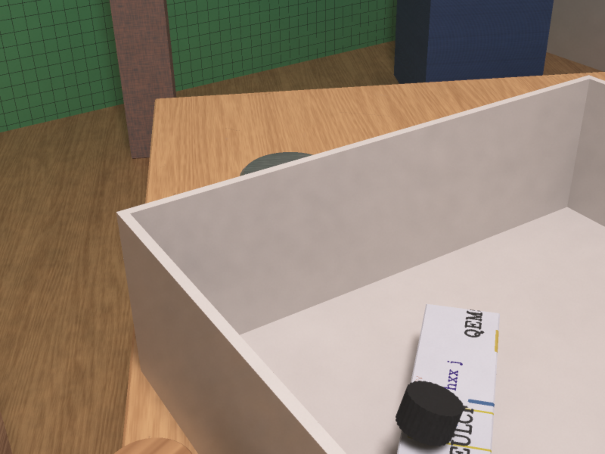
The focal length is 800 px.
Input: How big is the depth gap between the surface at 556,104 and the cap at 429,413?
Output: 23.2cm
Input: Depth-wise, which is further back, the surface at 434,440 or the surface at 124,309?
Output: The surface at 124,309
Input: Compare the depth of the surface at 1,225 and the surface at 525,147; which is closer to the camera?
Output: The surface at 525,147
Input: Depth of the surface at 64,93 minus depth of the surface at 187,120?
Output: 195.0cm
